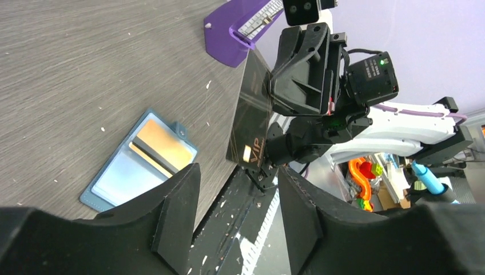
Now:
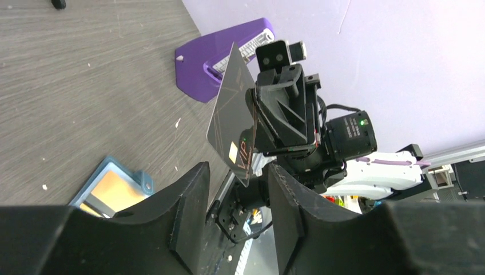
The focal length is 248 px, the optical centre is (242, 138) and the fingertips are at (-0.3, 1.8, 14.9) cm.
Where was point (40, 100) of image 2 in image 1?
[94, 62]
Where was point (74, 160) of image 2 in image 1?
[122, 110]
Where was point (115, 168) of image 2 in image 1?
[155, 118]
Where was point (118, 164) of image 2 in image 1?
[157, 116]
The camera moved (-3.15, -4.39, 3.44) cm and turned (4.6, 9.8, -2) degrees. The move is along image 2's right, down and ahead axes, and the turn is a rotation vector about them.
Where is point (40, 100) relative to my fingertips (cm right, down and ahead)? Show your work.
Match in image 1: (94, 62)
Lens distortion: small
Without the rotation = (94, 62) rotated by (-4.6, -9.8, 2) degrees = (37, 69)
Disparity in y = 69 - 100 = -31 px
Pixels from centre = 69 - 138 = -69 px
Depth = (focal length · move down - pixels from centre · move ahead) / disparity = (248 · (-4.39) - (-69) · 3.44) / (-31) = (-1088.72 - (-237.36)) / (-31) = -851.36 / (-31) = 27.5 cm
Right of the camera ≈ -22.8 cm
Down from the camera ≈ -4.2 cm
From the fingertips = (right, down, depth) - fingertips = (-22.8, -4.2, 27.5) - (-0.3, 1.8, 14.9) = (-22.5, -6.0, 12.6) cm
If I closed now, would that point be between the fingertips? no
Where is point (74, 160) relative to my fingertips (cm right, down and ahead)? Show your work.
Match in image 1: (122, 110)
Lens distortion: small
Without the rotation = (122, 110) rotated by (-4.6, -9.8, 2) degrees = (66, 123)
Disparity in y = 123 - 160 = -37 px
Pixels from centre = 123 - 138 = -15 px
Depth = (focal length · move down - pixels from centre · move ahead) / disparity = (248 · (-4.39) - (-15) · 3.44) / (-37) = (-1088.72 - (-51.6)) / (-37) = -1037.12 / (-37) = 28.0 cm
Right of the camera ≈ -19.2 cm
Down from the camera ≈ 2.5 cm
From the fingertips = (right, down, depth) - fingertips = (-19.2, 2.5, 28.0) - (-0.3, 1.8, 14.9) = (-18.9, 0.7, 13.1) cm
If I closed now, would that point be between the fingertips? no
